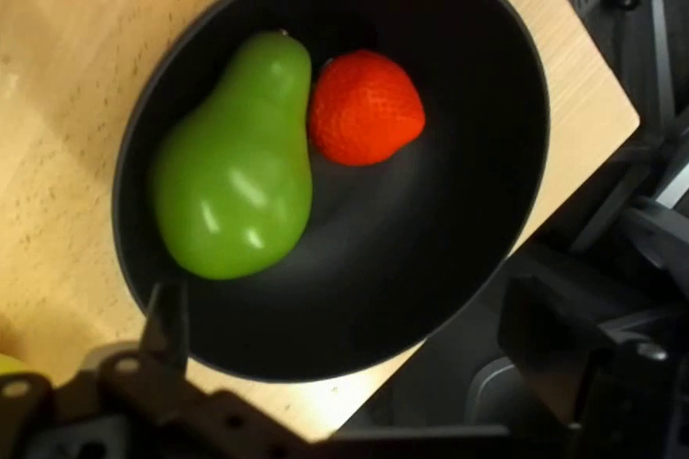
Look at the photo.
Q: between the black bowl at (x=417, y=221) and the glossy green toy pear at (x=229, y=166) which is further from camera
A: black bowl
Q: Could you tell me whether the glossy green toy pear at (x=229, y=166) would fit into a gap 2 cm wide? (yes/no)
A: No
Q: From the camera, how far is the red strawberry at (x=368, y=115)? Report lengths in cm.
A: 22.2
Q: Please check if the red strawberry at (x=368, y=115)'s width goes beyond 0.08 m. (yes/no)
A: No
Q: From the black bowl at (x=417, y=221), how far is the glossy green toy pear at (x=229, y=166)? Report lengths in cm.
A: 12.2
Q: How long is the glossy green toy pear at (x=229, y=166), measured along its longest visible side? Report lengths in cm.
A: 8.1
